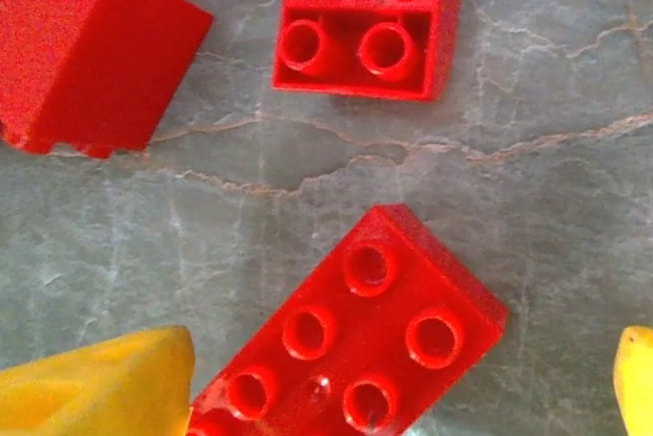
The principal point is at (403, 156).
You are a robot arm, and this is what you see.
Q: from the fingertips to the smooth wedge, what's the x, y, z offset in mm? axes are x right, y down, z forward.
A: (-62, -58, 4)
